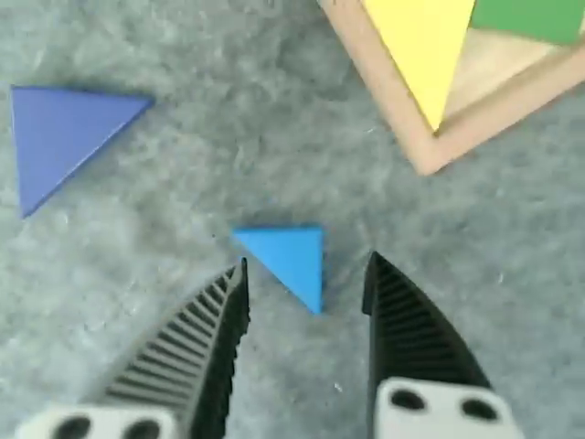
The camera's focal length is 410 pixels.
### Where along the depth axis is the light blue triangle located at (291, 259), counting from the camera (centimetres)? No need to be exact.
16 cm or so.

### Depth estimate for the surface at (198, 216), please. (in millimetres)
Maybe 163 mm.

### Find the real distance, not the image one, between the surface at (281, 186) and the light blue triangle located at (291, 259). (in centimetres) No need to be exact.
That's roughly 3 cm.

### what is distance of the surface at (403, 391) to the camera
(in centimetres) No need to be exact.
I'd estimate 7 cm.

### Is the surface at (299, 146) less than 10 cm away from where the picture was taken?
no

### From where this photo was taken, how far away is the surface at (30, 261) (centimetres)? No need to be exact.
About 17 cm from the camera.

